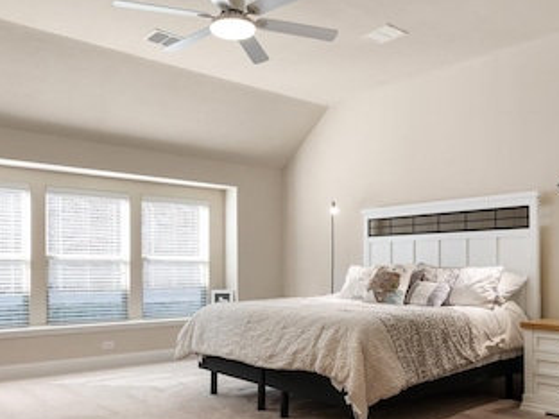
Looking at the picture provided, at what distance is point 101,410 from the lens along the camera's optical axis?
173 inches

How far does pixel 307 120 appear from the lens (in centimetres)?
716

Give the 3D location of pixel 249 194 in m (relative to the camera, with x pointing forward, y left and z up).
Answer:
(7.55, 0.36, 0.18)

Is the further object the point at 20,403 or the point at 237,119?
the point at 237,119

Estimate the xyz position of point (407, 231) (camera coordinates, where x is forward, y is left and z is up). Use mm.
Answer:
(5850, -1346, -239)

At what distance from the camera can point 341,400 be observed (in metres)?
3.52

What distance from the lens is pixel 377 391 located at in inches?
133

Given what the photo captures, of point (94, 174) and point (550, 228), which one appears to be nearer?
point (550, 228)

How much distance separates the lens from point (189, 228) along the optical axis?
24.6 feet

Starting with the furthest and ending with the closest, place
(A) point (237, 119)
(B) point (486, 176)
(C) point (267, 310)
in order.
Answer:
(A) point (237, 119)
(B) point (486, 176)
(C) point (267, 310)

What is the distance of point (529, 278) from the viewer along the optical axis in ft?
15.3

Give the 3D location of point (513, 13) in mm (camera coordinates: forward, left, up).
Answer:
(4316, -1781, 1478)

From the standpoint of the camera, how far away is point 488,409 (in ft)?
13.6

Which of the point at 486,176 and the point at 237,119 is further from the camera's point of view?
the point at 237,119

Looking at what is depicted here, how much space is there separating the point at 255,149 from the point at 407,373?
430 cm

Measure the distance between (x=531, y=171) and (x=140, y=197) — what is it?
4458 mm

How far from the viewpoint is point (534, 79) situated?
4.86 m

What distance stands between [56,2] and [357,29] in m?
2.21

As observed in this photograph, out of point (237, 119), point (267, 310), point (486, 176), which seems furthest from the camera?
point (237, 119)

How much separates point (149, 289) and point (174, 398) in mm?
2583

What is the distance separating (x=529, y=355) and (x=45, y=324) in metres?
4.95

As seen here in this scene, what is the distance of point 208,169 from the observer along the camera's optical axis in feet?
23.8

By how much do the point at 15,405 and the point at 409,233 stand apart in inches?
152
